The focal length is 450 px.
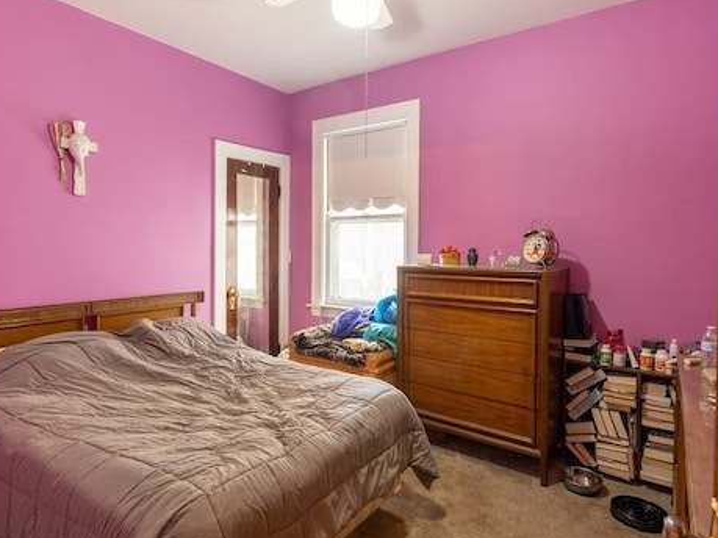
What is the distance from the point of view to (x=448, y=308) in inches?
111

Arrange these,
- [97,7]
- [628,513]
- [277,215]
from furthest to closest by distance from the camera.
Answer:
[277,215] → [97,7] → [628,513]

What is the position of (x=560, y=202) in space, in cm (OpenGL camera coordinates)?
(131, 44, -292)

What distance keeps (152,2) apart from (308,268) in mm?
2330

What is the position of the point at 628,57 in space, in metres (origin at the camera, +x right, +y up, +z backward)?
(1.61, 1.27, -2.66)

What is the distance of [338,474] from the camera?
1.75 meters

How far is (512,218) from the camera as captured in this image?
3.10 m

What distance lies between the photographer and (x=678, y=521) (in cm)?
74

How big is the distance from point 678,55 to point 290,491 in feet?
9.81

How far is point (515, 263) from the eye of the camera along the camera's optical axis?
2852 millimetres

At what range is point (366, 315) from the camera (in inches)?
140

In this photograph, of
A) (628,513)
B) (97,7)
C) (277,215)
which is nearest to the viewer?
(628,513)

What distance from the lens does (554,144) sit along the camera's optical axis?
2.92 meters

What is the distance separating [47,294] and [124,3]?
5.94 ft

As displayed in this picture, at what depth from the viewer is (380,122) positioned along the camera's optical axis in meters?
3.64

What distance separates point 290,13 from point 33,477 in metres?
2.71

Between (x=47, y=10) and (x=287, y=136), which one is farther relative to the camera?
(x=287, y=136)

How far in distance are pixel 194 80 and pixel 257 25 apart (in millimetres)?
755

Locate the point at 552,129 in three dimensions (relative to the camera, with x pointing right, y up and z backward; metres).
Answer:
(1.27, 0.92, -2.92)

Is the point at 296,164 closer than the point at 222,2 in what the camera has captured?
No

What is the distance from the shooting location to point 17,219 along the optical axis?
2505mm

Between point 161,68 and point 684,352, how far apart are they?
12.3 feet

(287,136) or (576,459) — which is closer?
(576,459)
